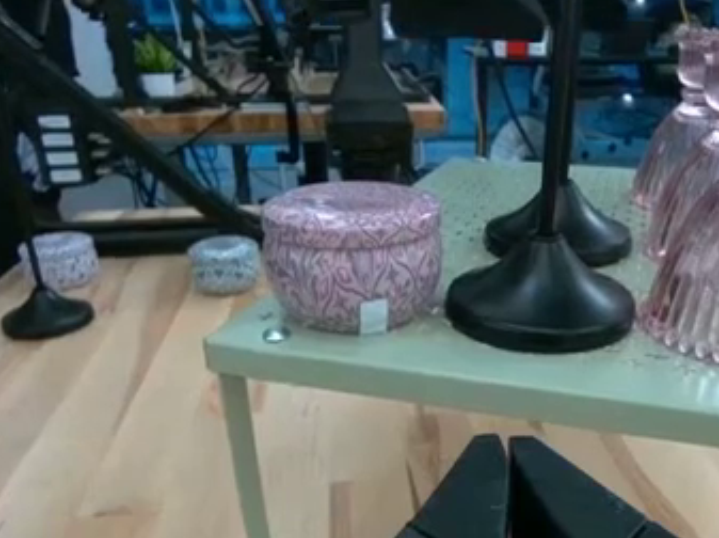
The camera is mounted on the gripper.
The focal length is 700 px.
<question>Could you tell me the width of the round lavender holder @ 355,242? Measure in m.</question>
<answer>Approximately 0.058 metres.</answer>
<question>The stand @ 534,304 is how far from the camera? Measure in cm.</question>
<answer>Approximately 22.9 centimetres.</answer>
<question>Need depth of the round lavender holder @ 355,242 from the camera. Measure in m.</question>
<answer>Approximately 0.217 metres.</answer>
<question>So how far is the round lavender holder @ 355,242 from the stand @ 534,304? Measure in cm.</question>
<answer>Approximately 6.1 centimetres.</answer>
